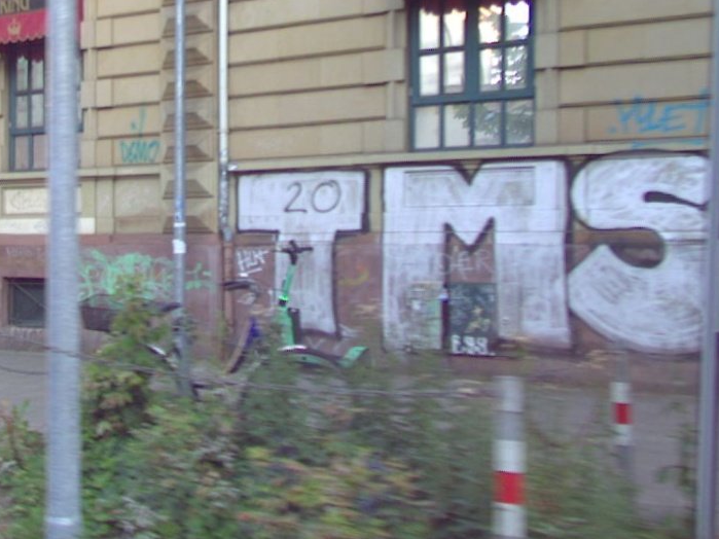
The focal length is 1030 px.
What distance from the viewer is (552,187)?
364 inches

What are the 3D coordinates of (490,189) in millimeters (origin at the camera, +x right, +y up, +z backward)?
(1101, 684, -9467)

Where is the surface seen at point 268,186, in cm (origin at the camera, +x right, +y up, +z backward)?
(-90, 80, -1023)

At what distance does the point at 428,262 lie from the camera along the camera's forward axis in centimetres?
957

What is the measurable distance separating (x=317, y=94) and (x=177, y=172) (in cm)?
154

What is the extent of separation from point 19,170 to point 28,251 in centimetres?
102

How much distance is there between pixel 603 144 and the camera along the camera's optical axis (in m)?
9.08

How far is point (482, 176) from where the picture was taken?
9.47 metres

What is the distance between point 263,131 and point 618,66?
3243mm

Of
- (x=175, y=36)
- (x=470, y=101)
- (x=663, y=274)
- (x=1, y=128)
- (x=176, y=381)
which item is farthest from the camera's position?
(x=1, y=128)

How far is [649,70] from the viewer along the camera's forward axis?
9.00 m

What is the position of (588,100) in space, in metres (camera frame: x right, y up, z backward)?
(1.85, 1.39, -9.19)

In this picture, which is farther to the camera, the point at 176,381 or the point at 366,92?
the point at 366,92

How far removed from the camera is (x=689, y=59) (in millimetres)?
8940

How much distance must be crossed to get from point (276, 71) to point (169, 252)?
2068 mm

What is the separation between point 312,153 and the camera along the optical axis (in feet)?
33.0

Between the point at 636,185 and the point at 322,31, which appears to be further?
the point at 322,31

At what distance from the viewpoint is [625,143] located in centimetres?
901

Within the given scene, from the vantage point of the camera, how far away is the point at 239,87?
10.3 m

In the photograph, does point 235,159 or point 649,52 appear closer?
point 649,52

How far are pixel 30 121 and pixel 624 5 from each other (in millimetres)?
6314

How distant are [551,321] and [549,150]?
140 cm

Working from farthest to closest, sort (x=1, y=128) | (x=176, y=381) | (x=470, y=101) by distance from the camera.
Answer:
(x=1, y=128)
(x=470, y=101)
(x=176, y=381)
